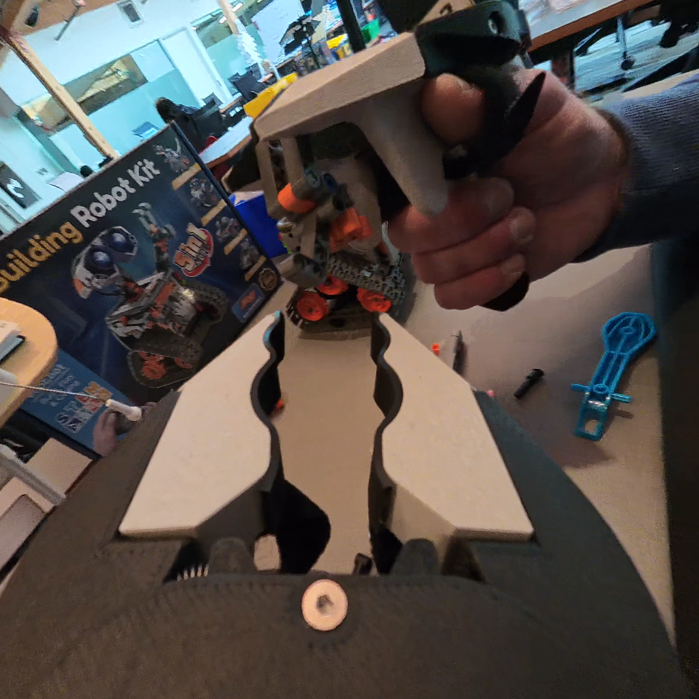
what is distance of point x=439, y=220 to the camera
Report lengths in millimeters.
172 mm
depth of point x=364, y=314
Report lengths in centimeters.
38.1 cm
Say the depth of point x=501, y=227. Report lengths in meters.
0.176 m
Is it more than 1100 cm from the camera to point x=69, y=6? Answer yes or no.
no
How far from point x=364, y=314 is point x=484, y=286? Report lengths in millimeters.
200 mm
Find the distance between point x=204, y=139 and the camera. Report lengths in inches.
127.8 in
